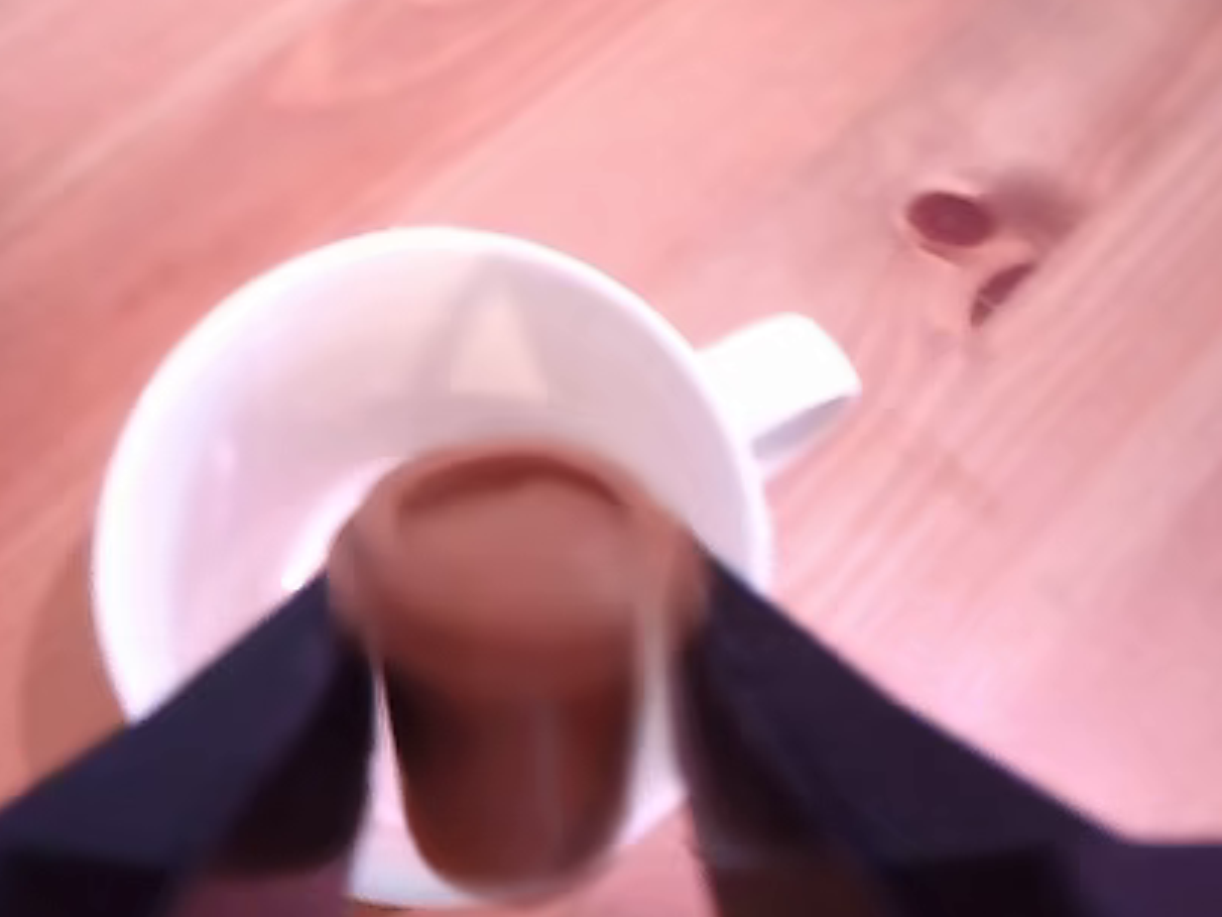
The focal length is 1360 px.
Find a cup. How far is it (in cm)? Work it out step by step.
Pixel: (394, 346)
Edges: (100, 508), (839, 352)
Apparent span = sqrt((839 - 100)**2 + (508 - 352)**2) = 755 px
Actual span ~ 10.1 cm
Distance from the camera = focal length * actual span / apparent span = 1360 * 10.1 / 755 = 18.2 cm
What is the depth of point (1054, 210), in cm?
27.0
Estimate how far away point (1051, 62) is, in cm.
28.5
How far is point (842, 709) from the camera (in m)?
0.092
